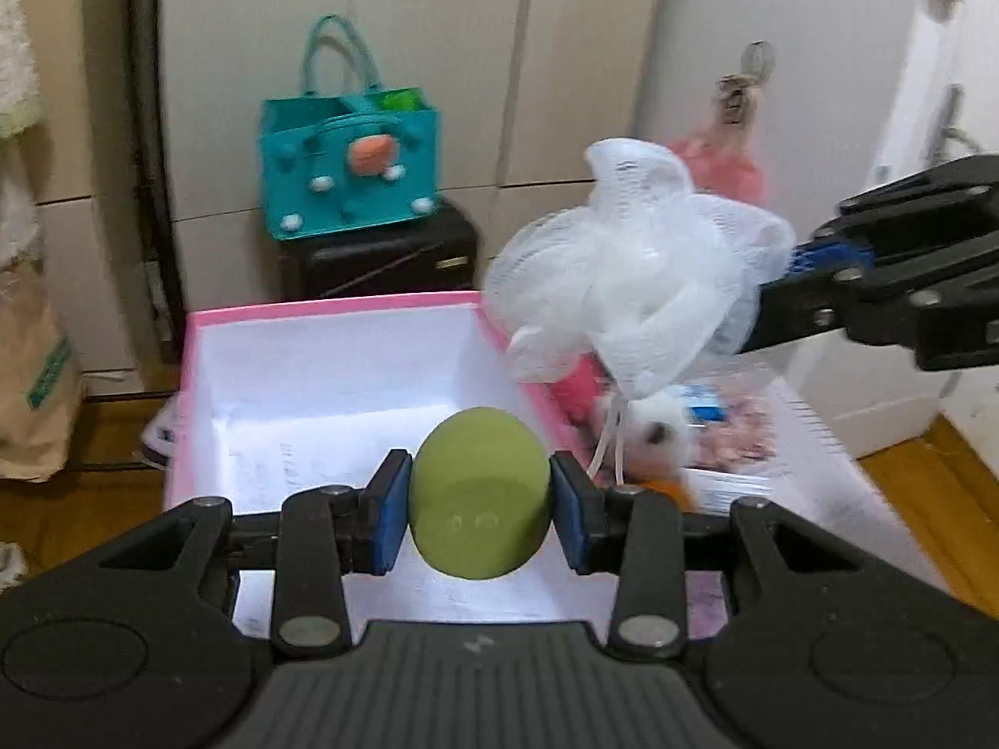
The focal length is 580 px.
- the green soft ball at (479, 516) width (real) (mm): 33
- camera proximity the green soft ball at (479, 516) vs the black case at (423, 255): green soft ball
